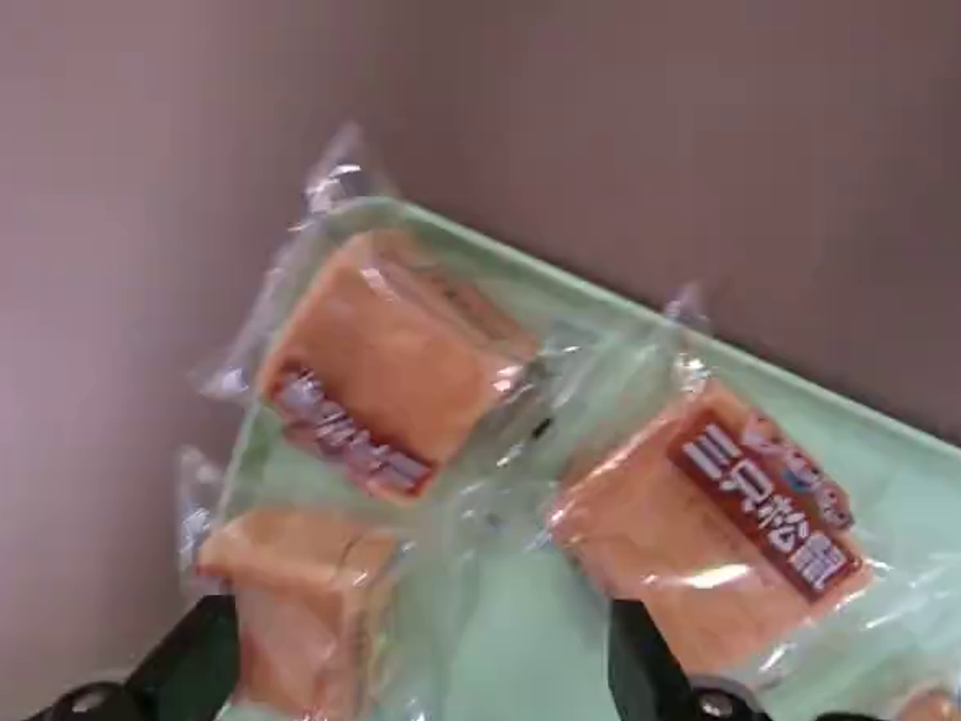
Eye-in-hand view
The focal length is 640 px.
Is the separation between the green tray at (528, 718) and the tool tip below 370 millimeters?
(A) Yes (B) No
A
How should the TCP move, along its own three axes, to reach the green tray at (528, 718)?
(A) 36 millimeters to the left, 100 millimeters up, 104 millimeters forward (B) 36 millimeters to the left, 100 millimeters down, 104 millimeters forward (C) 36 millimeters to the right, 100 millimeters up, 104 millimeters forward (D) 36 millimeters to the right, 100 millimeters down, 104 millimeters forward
D
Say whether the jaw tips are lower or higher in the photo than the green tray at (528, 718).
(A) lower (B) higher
B
